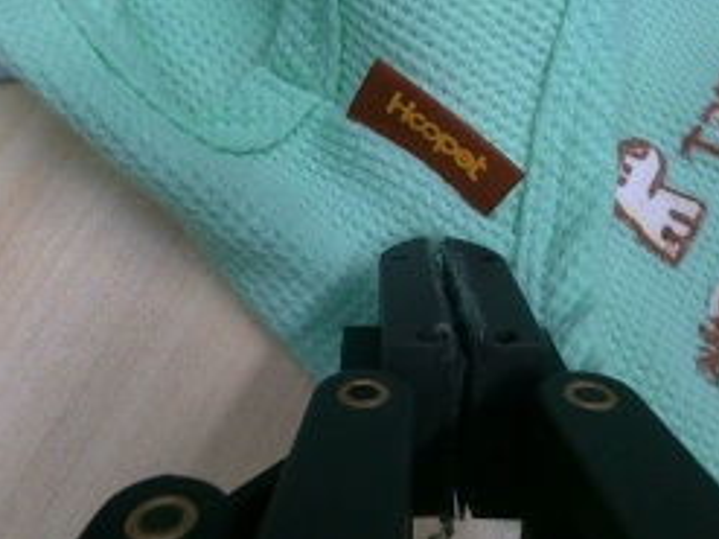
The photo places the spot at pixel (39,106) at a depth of 4.8 inches.
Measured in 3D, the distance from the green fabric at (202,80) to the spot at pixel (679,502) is 3.3 inches.
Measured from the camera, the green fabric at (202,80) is 3.8 inches away.
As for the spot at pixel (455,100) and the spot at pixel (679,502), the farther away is the spot at pixel (455,100).
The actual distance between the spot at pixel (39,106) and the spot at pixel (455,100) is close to 3.2 inches.
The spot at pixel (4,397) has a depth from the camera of 4.2 inches.
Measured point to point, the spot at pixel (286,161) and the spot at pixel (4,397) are 2.5 inches apart.
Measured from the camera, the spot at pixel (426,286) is 3.3 inches away.
